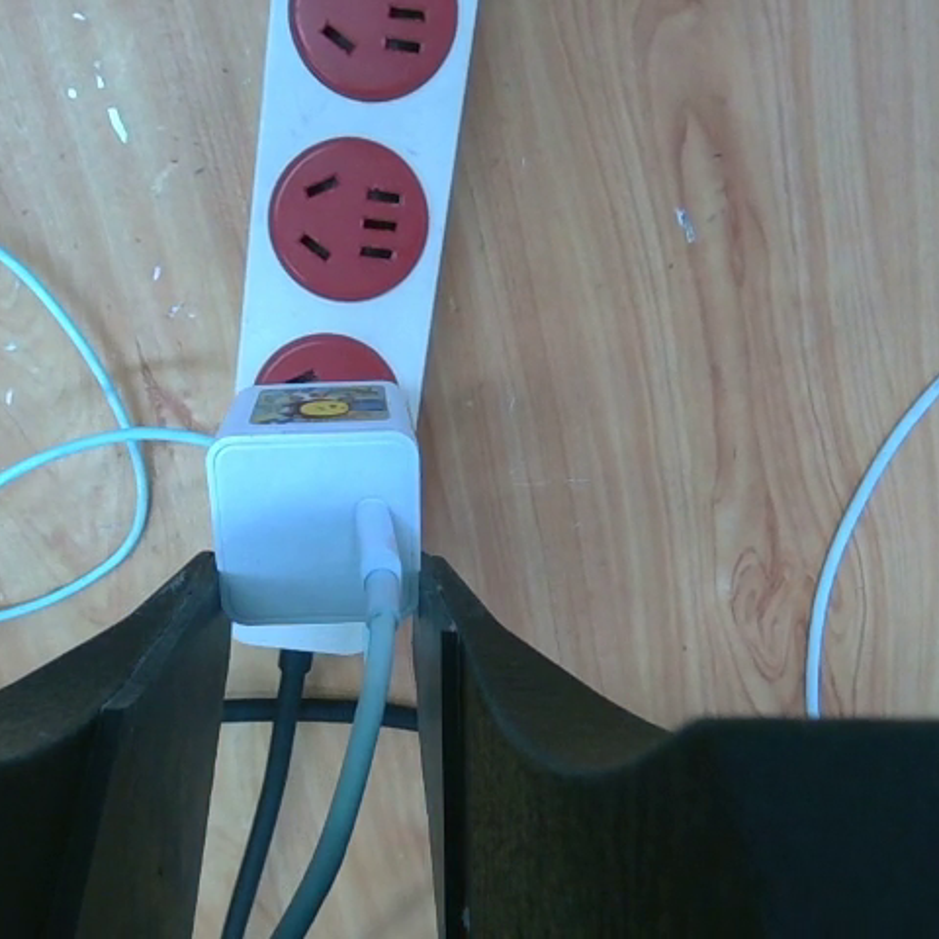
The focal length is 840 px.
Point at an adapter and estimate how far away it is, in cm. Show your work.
Location: (313, 458)
Opposite edges: (212, 517), (419, 517)
Apparent span = 419 - 212 = 207 px
True span ≈ 3.1 cm
Distance = focal length * true span / apparent span = 840 * 3.1 / 207 = 12.6 cm
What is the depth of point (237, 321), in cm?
23.0
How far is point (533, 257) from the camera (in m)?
0.227
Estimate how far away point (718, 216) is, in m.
0.226
